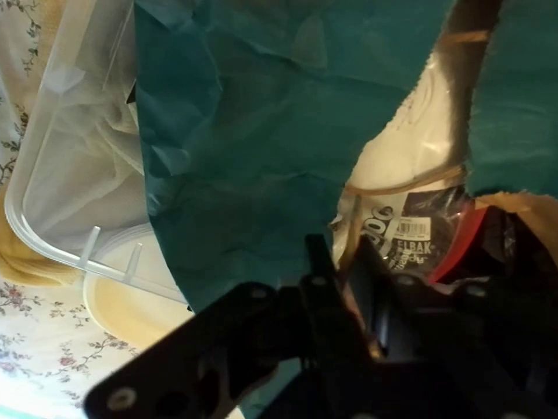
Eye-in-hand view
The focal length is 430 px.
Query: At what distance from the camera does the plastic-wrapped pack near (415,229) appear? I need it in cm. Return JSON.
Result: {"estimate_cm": 28.0}
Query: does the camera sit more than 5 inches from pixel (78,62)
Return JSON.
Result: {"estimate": true}
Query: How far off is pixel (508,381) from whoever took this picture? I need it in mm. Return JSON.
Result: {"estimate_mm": 80}
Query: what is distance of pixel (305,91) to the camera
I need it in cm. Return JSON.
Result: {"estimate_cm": 20.5}
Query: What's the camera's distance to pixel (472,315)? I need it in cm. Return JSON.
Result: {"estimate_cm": 11.7}
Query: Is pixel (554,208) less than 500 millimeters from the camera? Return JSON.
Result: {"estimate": true}
